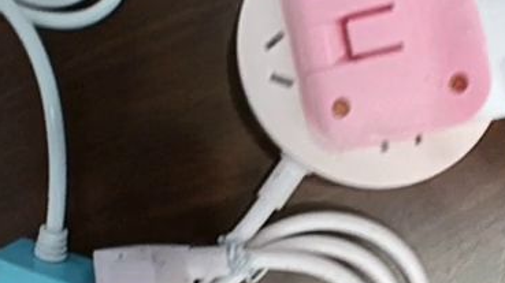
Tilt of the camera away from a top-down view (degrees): 1
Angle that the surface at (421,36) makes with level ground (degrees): 21
